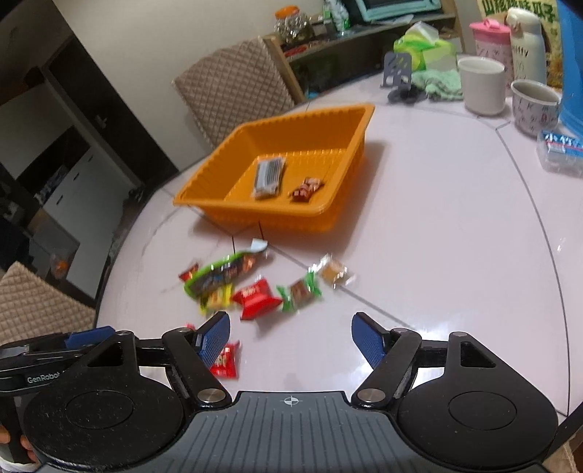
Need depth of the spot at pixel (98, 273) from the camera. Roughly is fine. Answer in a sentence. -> The depth is 1.9 m.
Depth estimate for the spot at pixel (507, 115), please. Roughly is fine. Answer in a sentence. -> The camera is 0.3 m from the spot at pixel (507, 115).
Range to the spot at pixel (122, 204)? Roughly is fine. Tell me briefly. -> Roughly 2.6 m from the viewpoint.
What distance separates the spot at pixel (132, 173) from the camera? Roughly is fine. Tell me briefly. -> Estimated at 2.8 m.
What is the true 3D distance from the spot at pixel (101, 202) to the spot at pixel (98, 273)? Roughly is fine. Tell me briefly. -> About 0.8 m, straight-line.
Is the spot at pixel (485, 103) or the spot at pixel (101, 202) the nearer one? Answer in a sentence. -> The nearer one is the spot at pixel (485, 103).
